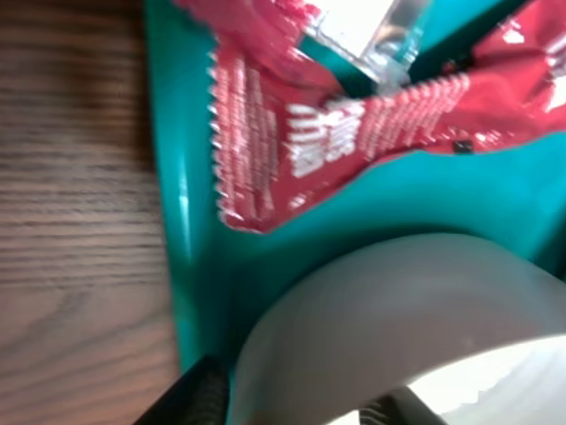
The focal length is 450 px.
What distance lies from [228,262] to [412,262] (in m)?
0.044

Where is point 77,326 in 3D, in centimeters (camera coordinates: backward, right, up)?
(-12.0, -5.5, -3.1)

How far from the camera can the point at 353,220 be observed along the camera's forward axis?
109 mm

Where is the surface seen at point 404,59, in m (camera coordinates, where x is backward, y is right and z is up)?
(-0.069, 0.019, 0.024)

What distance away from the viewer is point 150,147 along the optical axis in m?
0.093

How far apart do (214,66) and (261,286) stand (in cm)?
6.0

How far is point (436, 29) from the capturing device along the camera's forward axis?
83mm

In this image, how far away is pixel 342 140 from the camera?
8.0 cm

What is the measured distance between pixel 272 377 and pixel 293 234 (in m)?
0.033

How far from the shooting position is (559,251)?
0.131 metres

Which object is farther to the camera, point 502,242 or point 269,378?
point 502,242

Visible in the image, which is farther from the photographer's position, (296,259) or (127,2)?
(296,259)

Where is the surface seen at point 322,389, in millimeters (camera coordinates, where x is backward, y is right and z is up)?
(-86, 8, -35)

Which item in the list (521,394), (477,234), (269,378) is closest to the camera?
(269,378)

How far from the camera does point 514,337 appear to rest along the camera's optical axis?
0.284 ft

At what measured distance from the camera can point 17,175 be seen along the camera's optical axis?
0.297 feet

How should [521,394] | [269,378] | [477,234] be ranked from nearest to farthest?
[269,378] → [477,234] → [521,394]

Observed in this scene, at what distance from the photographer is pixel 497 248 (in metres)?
0.121

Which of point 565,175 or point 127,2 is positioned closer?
point 127,2

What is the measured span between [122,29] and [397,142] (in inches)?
2.13

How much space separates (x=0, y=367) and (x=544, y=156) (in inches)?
6.07

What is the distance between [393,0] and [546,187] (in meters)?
0.078

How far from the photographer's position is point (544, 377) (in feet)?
0.463
